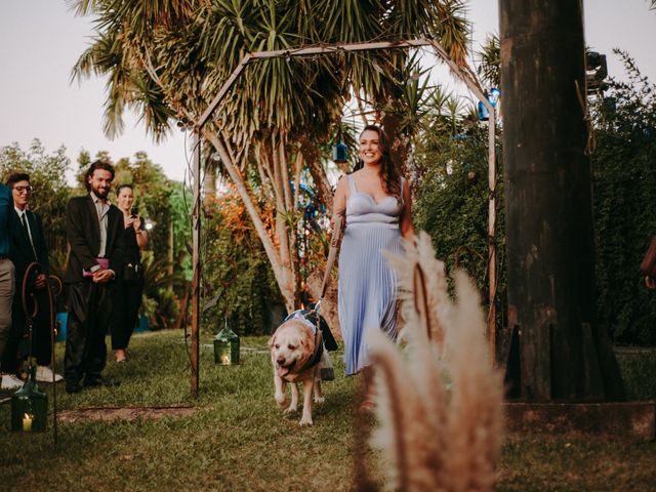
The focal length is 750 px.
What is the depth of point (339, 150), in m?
11.906
